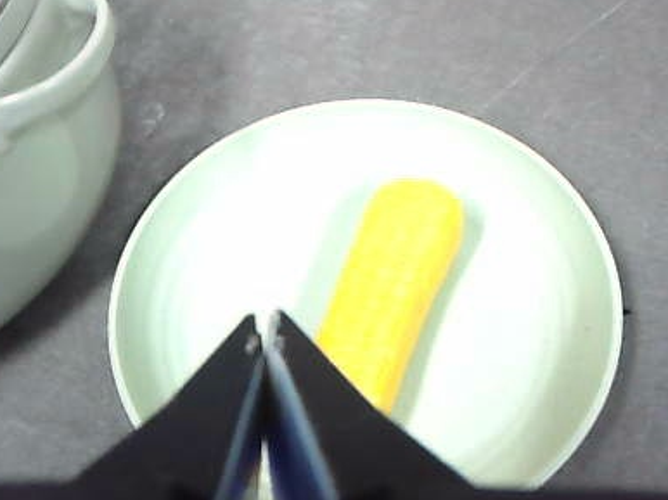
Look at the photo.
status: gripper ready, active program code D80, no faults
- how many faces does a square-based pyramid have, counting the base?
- five faces
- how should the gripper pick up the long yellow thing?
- close the fingers gently across its narrow width, near the middle, so it stays balanced.
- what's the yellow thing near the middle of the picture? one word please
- corn
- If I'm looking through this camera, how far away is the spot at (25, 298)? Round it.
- 0.32 m.
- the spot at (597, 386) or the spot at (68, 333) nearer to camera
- The spot at (597, 386).
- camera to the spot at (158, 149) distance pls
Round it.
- 0.40 m.
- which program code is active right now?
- program code D80
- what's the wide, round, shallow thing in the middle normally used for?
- it's normally used for serving or holding food.
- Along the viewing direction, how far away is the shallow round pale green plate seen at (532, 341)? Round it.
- 0.32 m.
